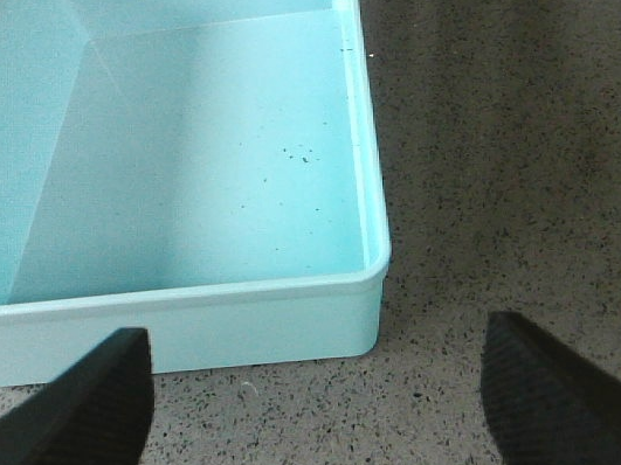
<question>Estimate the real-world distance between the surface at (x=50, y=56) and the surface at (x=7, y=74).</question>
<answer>Somewhere around 5.9 centimetres.</answer>
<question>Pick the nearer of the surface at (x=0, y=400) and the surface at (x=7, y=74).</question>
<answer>The surface at (x=0, y=400) is closer to the camera.</answer>
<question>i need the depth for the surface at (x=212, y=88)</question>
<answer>43.4 centimetres from the camera.</answer>
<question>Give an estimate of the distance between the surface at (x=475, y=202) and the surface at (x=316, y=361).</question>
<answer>It comes to 13.8 centimetres.</answer>
